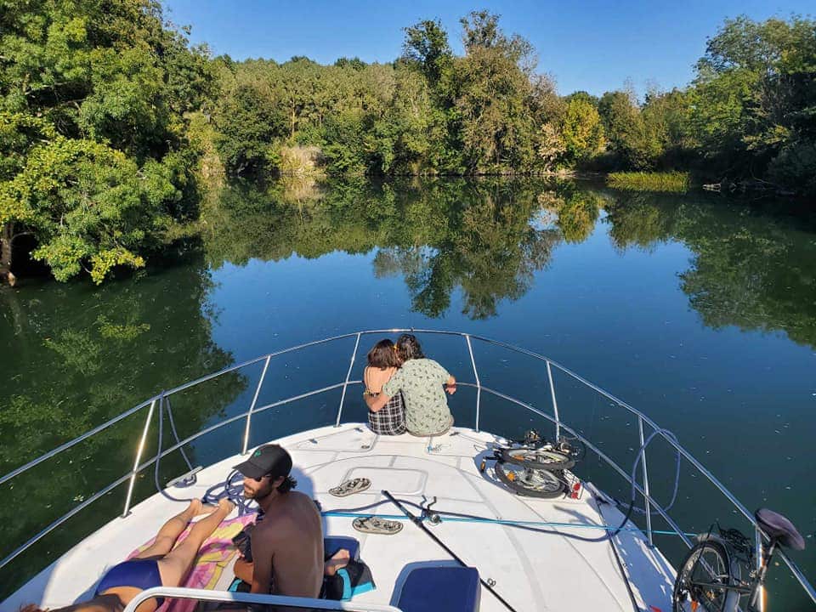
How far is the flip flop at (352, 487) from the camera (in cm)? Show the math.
Endpoints: (329, 493), (370, 481)
Actual size ≈ 34.7 cm
Size in the image = √((370 − 329)² + (493 − 481)²) = 43 px
Focal length ≈ 530 px
Depth = focal length × actual size ÷ size in the image = 530 × 34.7 ÷ 43 = 427.7 cm
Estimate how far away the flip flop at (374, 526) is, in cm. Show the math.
Endpoints: (352, 523), (403, 527)
Actual size ≈ 36.1 cm
Size in the image = √((403 − 352)² + (527 − 523)²) = 51 px
Depth = focal length × actual size ÷ size in the image = 530 × 36.1 ÷ 51 = 375.2 cm
